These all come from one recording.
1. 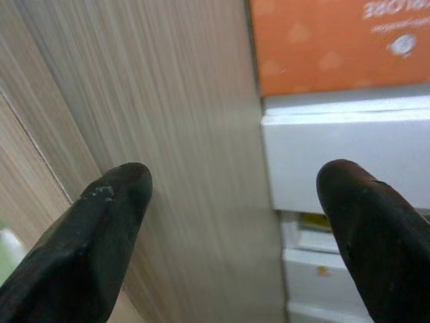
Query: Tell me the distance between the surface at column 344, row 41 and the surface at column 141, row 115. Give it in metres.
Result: 0.226
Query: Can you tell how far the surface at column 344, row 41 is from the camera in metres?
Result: 0.253
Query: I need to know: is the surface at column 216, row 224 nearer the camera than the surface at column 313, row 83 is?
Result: Yes.
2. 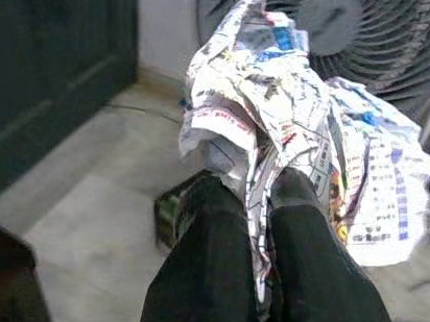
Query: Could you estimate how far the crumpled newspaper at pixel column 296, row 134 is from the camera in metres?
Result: 0.099
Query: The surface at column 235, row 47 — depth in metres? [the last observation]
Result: 0.113
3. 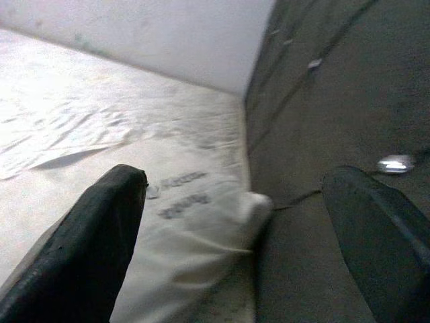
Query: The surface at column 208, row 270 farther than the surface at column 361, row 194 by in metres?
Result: 0.260
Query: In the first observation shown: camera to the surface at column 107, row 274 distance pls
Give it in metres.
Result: 0.067
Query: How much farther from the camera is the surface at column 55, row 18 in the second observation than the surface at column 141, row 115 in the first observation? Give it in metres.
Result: 0.910
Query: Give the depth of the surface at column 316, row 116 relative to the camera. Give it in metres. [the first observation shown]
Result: 0.299
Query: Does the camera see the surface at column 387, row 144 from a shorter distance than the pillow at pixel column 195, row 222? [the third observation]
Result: Yes.
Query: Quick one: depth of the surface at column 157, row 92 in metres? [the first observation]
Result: 0.125
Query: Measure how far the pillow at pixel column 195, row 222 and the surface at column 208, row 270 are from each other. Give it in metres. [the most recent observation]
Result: 0.062
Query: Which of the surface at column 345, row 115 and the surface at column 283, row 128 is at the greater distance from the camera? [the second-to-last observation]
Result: surface at column 345, row 115
